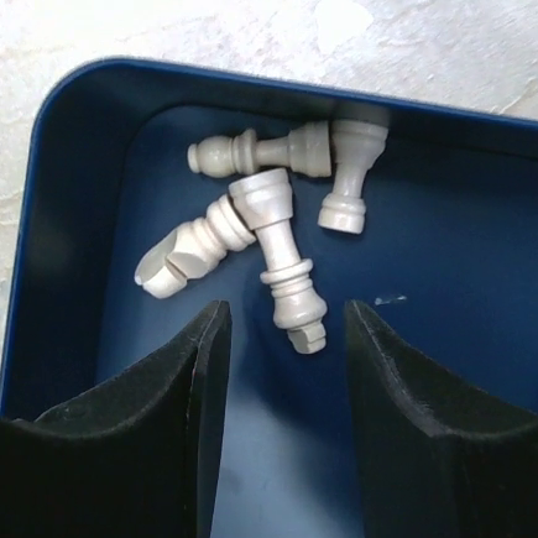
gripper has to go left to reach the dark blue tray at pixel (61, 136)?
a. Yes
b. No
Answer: a
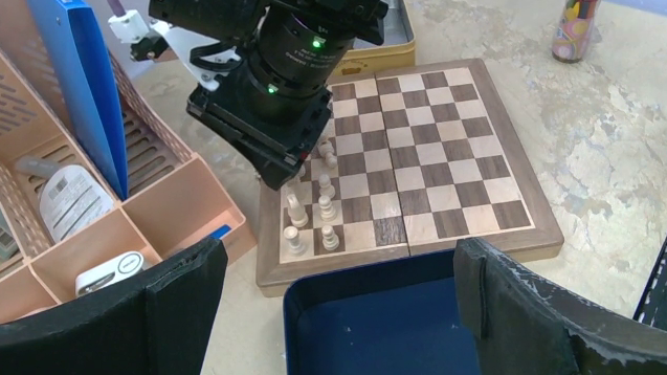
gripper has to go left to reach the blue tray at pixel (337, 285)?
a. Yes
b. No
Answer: a
